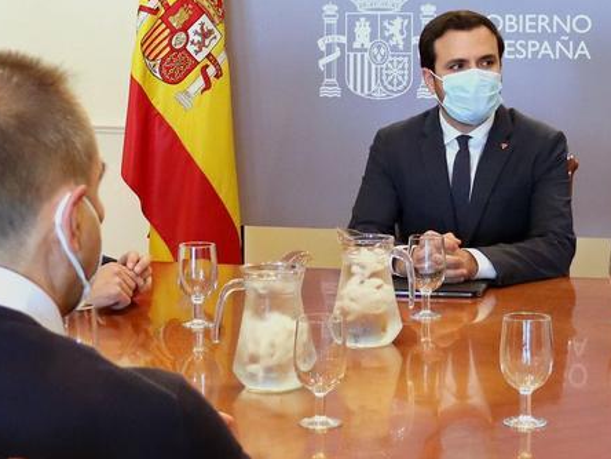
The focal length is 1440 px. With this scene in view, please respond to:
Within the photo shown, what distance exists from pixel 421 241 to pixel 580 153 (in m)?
2.06

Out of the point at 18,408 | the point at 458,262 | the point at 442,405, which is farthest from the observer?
the point at 458,262

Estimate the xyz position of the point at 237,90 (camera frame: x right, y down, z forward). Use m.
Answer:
(-0.24, -0.50, 5.17)

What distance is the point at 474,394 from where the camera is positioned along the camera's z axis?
7.34 ft

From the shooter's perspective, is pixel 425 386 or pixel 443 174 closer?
pixel 425 386

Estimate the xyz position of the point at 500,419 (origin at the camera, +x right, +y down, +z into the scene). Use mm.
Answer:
(285, 278, 2094)

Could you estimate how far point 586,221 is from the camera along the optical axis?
16.1 feet

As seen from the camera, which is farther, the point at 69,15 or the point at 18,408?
the point at 69,15

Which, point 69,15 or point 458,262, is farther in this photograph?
point 69,15

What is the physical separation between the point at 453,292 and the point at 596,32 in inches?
79.1

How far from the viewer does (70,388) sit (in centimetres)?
133

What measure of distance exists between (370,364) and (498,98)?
4.84 ft

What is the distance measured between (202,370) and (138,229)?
3229 mm

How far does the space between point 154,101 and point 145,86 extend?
0.06 meters

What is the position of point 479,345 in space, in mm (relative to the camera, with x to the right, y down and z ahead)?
(315, 209, 2596)

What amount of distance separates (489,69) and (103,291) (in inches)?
52.4

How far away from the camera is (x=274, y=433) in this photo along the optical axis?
203cm

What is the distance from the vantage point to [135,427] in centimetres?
134

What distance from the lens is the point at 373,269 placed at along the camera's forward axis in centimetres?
259

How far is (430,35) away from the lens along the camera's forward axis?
3.83 m

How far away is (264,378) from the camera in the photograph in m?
2.26

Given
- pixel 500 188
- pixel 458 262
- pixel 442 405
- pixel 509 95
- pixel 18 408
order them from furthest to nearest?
pixel 509 95, pixel 500 188, pixel 458 262, pixel 442 405, pixel 18 408

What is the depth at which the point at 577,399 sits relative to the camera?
7.27 ft
